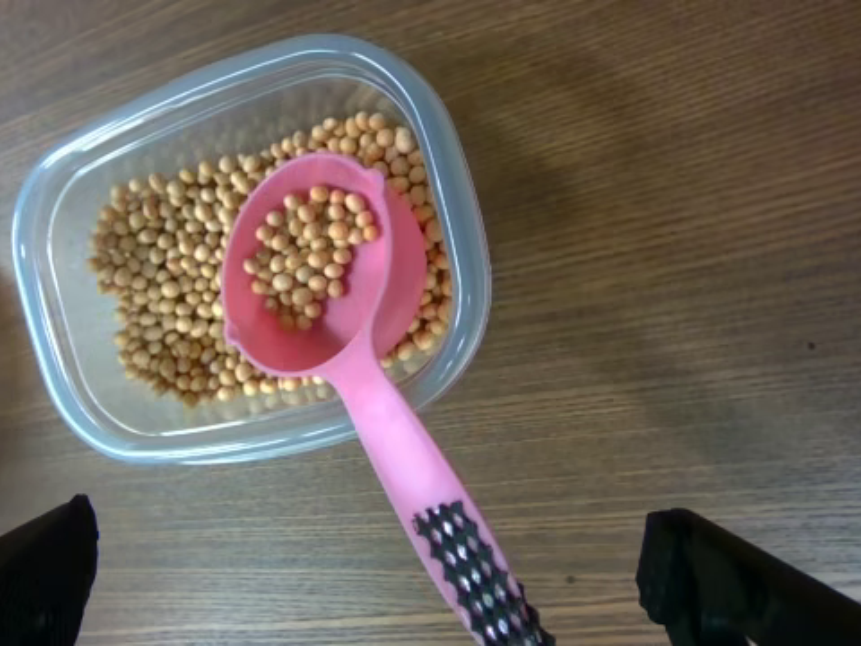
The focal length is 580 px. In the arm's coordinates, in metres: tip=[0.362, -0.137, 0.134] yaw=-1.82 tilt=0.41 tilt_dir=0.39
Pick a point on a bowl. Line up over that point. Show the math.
Bowl: at (266, 92)
Spot straight below the gripper: (471, 373)
Error right in the picture ≈ -0.056 m
Error up in the picture ≈ 0.096 m
Picture right, in the arm's axes = (cos(yaw), sin(yaw)) = (cos(-1.82), sin(-1.82)) = (-0.247, -0.969)
Picture up, in the arm's axes = (-sin(yaw), cos(yaw)) = (0.969, -0.247)
Move = error right · picture right + error up · picture up = -0.056 · (-0.247, -0.969) + 0.096 · (0.969, -0.247) = (0.107, 0.031) m
Goal = tip + move = (0.362, -0.137) + (0.107, 0.031) = (0.469, -0.106) m
Distance to move = √(0.107² + 0.031²) = 0.111 m
Lined up to begin with (within 0.02 m)? 0.111 ≥ 0.02, so no
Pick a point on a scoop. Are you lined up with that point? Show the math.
Scoop: at (429, 492)
Spot straight below the gripper: (471, 373)
Error right in the picture ≈ -0.001 m
Error up in the picture ≈ -0.016 m
Picture right, in the arm's axes = (cos(yaw), sin(yaw)) = (cos(-1.82), sin(-1.82)) = (-0.247, -0.969)
Picture up, in the arm's axes = (-sin(yaw), cos(yaw)) = (0.969, -0.247)
Move = error right · picture right + error up · picture up = -0.001 · (-0.247, -0.969) + (-0.016) · (0.969, -0.247) = (-0.015, 0.005) m
Goal = tip + move = (0.362, -0.137) + (-0.015, 0.005) = (0.347, -0.132) m
Distance to move = √((-0.015)² + 0.005²) = 0.016 m
Lined up (within 0.02 m)? 0.016 < 0.02, so yes
